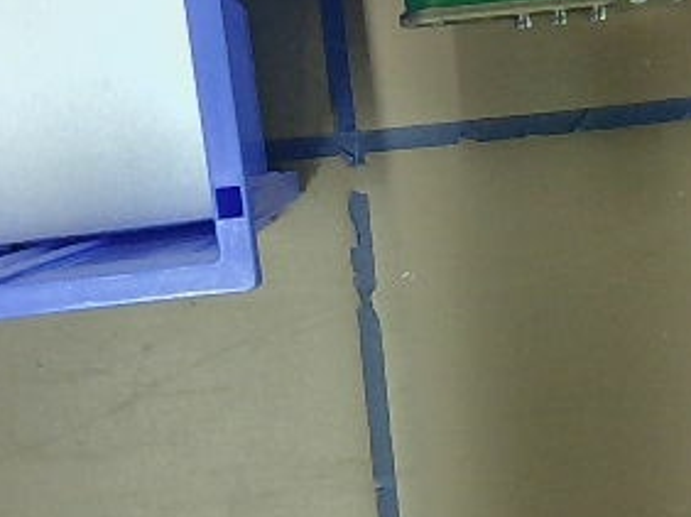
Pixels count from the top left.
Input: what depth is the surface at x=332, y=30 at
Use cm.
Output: 50.4 centimetres
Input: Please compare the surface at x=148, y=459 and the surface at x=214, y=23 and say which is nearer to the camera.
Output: the surface at x=214, y=23
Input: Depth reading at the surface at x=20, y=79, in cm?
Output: 49.4 centimetres
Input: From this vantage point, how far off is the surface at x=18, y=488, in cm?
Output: 54.3 centimetres
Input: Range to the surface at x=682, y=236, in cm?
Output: 50.0 centimetres
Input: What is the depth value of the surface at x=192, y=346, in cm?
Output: 52.7 centimetres
